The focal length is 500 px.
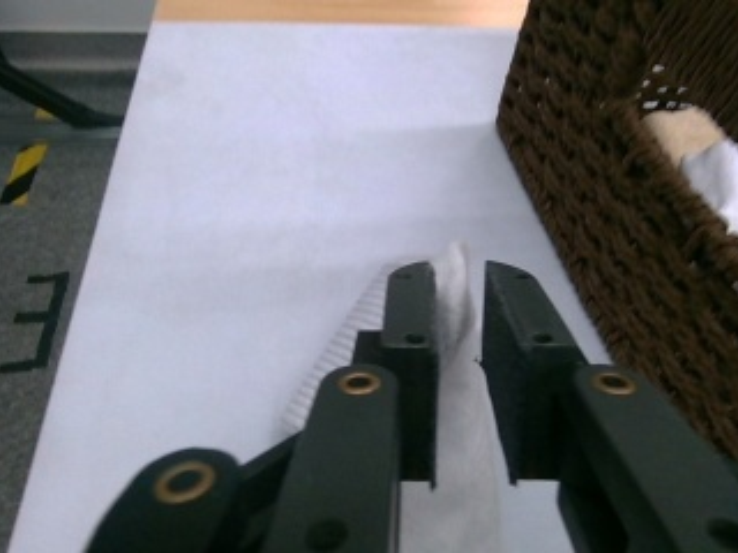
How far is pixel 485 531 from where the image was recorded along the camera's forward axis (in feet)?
0.486

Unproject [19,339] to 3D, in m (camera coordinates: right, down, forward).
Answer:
(-0.588, 0.107, 0.888)

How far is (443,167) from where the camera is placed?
0.858ft

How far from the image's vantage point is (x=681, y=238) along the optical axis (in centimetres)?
15.3

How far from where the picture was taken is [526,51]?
23.7 cm

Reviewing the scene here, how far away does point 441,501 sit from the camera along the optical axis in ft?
0.488

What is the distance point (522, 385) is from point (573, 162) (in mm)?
160

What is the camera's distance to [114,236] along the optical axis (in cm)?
22.4

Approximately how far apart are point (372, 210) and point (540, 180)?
0.083 meters

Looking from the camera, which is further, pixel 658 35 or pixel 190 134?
pixel 190 134

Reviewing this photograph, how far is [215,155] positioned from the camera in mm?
258

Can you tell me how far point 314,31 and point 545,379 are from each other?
326mm

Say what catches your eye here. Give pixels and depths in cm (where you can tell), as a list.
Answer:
- sock (460,346)
- basket wall (635,208): 17.3 cm

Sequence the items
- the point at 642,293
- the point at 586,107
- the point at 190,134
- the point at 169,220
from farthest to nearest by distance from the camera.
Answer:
the point at 190,134
the point at 169,220
the point at 586,107
the point at 642,293

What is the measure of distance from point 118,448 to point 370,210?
0.139m

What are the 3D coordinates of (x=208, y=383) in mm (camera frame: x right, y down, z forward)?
(-57, 38, 184)

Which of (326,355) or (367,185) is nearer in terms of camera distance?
(326,355)

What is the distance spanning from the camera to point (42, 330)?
0.899 m
